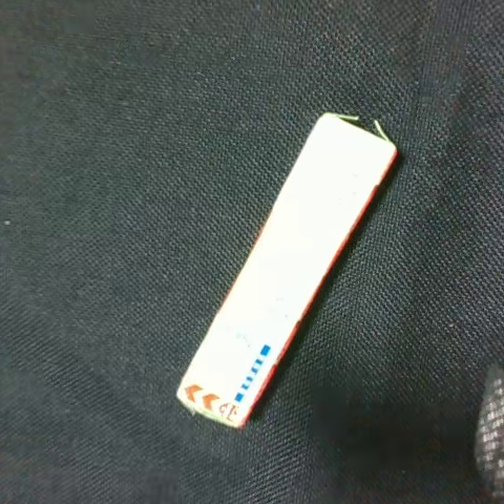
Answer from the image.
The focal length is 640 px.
**How much more forward travel do the fingers need to be level with the white toothpaste carton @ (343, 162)?**
4.8 inches

**Work out whether, in its camera frame, the gripper shifts up or down to point straight at the white toothpaste carton.**
Up

**Would the gripper have to move left or right to meet the white toothpaste carton?**
Right

